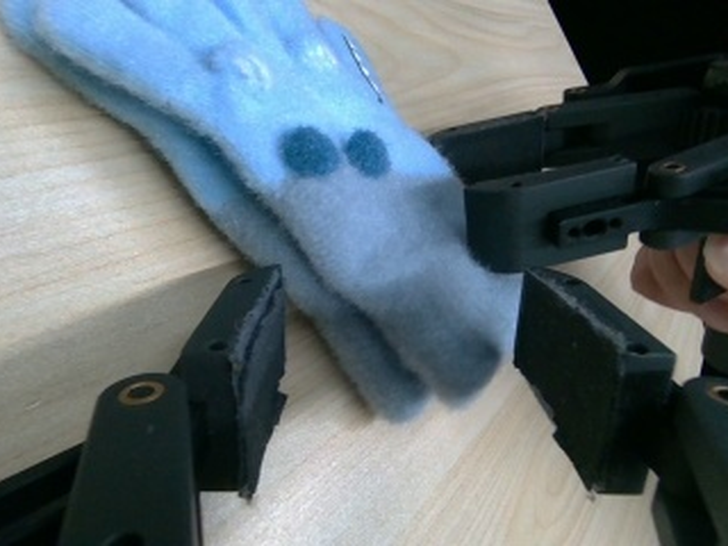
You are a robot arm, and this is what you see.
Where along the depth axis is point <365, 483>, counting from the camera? Approximately 11.8 cm.
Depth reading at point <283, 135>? Around 10.3 cm.
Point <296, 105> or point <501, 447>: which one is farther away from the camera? Looks like point <501, 447>.
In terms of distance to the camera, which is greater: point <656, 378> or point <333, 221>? It's point <333, 221>.
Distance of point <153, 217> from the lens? Close to 10.3 cm.
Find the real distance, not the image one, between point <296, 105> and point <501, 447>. Somewhere around 12.1 cm.
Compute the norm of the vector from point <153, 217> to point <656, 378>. I get 9.5 cm.
